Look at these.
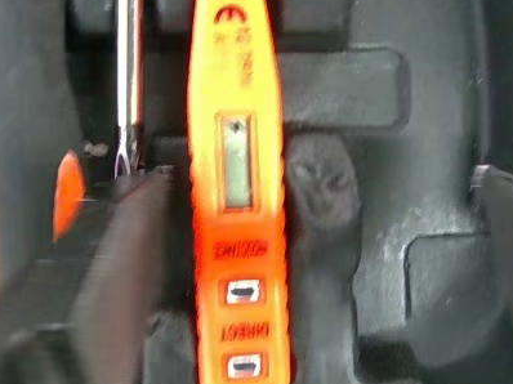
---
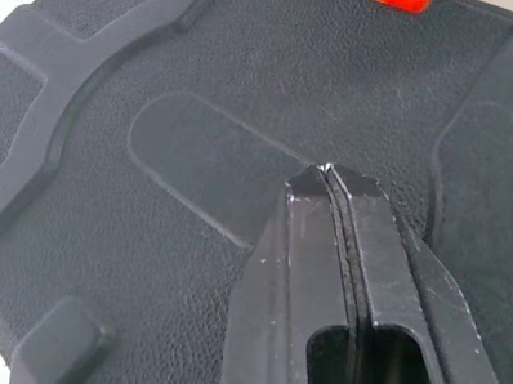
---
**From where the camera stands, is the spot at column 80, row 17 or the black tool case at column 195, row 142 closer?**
the black tool case at column 195, row 142

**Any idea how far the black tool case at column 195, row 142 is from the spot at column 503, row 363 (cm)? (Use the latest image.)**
8.4 cm

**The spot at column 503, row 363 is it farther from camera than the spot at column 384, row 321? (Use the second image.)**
yes

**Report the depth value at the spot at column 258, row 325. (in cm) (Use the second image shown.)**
6.3 cm

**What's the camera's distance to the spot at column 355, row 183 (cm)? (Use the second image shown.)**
8.9 cm

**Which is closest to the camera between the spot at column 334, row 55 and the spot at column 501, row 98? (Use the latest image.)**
the spot at column 501, row 98

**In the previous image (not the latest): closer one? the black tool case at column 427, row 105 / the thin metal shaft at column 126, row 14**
the thin metal shaft

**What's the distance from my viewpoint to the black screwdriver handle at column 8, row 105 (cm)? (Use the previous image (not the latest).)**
9.3 cm

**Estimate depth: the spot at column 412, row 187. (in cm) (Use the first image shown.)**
12.1 cm

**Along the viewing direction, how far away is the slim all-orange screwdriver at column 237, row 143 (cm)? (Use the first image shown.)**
9.4 cm

